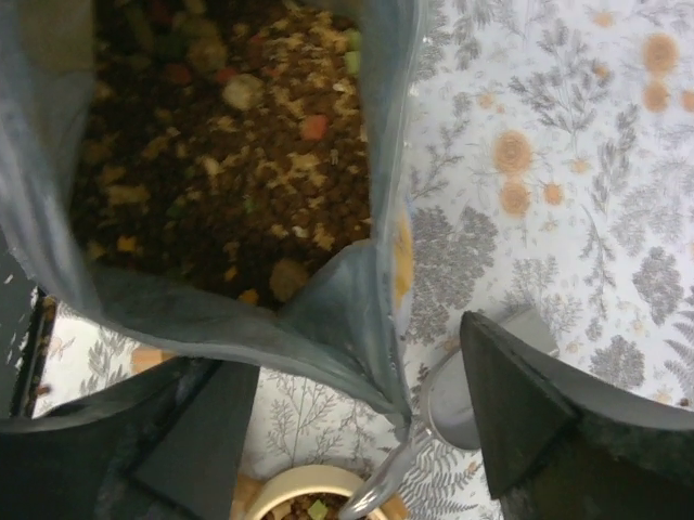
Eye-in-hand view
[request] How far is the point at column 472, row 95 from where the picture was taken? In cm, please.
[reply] I'd estimate 41.1cm.
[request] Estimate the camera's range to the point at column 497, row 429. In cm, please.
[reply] The depth is 10.8cm.
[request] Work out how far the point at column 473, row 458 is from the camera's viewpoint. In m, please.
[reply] It's 0.421m away.
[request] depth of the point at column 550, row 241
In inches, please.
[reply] Depth: 16.8in.
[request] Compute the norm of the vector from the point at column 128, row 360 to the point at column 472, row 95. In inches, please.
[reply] Straight line: 14.3in.
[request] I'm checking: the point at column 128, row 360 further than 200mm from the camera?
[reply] yep
